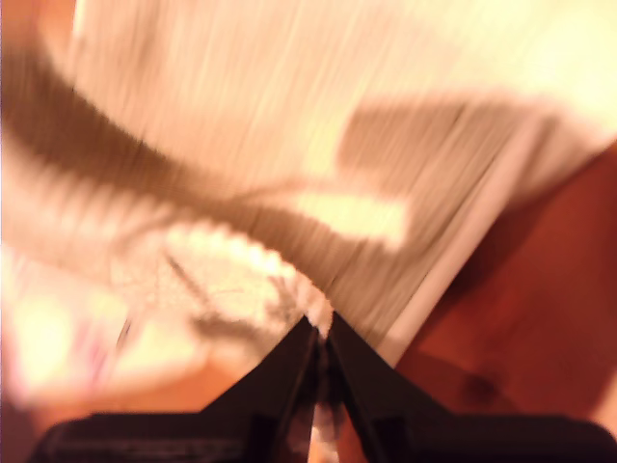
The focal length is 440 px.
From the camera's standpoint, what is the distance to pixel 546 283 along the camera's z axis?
0.558ft

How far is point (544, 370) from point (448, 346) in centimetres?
3.6

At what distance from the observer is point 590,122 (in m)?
0.16

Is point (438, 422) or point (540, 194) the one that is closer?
point (438, 422)

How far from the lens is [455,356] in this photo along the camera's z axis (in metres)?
0.18

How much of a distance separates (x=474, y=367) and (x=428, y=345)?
1.9cm

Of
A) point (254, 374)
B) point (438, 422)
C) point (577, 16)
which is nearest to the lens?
point (438, 422)

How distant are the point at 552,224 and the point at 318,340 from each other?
10.9 centimetres

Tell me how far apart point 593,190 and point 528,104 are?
40mm

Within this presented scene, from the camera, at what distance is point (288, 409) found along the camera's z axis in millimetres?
81

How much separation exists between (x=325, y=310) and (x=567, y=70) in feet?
0.41

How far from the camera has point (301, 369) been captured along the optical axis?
0.10 meters

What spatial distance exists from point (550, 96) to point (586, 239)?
0.06 meters

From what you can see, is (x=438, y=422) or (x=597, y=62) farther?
(x=597, y=62)

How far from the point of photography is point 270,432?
0.219 ft

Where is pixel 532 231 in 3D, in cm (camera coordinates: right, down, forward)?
(8.5, 0.0, 17.2)

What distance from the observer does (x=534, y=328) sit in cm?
17.1

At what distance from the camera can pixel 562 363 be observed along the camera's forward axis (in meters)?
0.17

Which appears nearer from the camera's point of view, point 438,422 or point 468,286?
point 438,422

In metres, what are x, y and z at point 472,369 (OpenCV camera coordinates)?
(0.064, 0.056, 0.179)

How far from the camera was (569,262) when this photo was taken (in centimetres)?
16.7

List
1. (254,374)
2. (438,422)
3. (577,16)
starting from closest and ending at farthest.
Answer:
1. (438,422)
2. (254,374)
3. (577,16)

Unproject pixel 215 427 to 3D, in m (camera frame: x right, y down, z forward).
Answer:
(-0.012, 0.025, 0.055)
